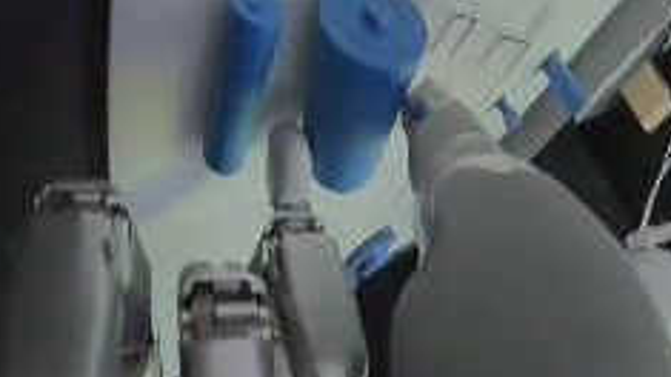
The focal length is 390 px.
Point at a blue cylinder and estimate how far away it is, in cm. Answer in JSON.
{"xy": [372, 38], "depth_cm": 10.0}
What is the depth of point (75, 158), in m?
0.092
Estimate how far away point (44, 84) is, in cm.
7.0
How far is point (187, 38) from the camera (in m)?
0.089
